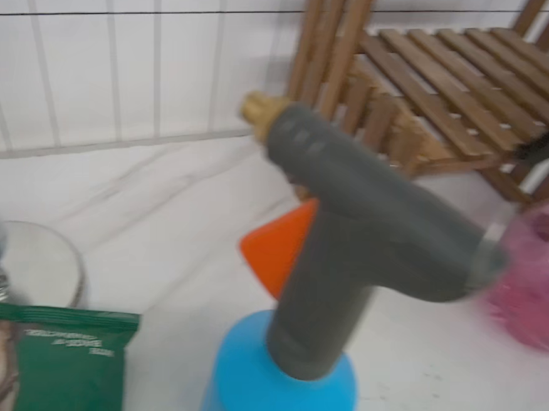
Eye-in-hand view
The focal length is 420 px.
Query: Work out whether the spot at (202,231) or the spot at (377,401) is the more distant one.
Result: The spot at (202,231) is further away.
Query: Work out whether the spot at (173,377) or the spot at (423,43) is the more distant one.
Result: The spot at (423,43) is further away.
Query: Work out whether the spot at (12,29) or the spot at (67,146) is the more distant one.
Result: The spot at (67,146) is further away.
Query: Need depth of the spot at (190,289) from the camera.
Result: I'd say 0.380 meters.
